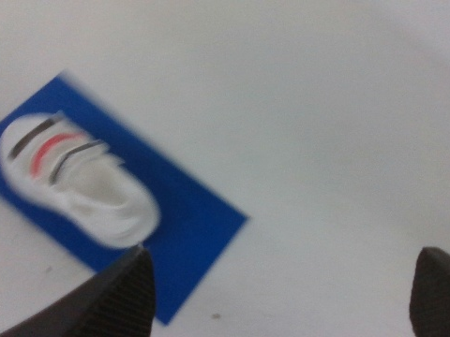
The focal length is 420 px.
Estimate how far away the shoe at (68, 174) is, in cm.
30.9
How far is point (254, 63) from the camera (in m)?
0.40
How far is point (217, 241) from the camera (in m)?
0.33
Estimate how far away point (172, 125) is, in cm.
36.0
